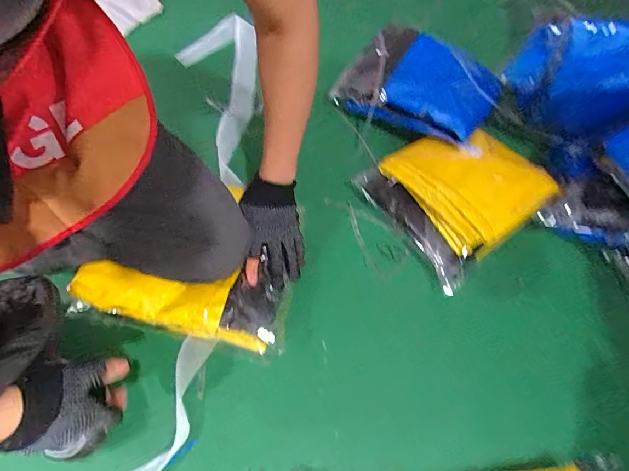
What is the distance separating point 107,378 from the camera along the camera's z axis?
38.9 cm

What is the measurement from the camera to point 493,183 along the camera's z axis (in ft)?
2.228

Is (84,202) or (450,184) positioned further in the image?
(450,184)

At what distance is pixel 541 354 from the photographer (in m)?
0.643

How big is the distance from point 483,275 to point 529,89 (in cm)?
39.0

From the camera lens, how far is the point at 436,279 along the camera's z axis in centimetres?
64.0

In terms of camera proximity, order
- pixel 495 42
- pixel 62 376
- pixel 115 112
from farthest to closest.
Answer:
pixel 495 42 > pixel 115 112 > pixel 62 376

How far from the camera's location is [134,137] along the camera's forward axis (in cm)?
44.9

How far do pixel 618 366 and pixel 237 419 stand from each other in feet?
2.052

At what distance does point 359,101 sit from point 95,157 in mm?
489

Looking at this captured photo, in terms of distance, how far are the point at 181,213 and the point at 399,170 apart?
37.0 cm

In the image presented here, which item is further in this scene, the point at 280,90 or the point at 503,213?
the point at 503,213

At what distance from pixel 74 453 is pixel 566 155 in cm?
87.8

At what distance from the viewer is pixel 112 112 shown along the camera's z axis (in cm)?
43.3

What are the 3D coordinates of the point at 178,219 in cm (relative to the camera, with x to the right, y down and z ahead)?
(-16.6, -2.0, 47.3)

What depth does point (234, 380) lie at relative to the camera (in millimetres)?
571

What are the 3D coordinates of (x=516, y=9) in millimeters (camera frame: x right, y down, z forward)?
(527, -588, 1010)

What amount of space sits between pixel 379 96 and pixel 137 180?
0.464m

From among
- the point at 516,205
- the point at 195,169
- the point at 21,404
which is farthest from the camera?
the point at 516,205

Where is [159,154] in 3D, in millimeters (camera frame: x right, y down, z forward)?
(-188, -99, 470)

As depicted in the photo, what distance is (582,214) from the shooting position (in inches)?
25.63

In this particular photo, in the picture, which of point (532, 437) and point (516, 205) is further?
point (516, 205)

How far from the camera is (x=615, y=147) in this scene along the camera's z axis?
1.954 ft
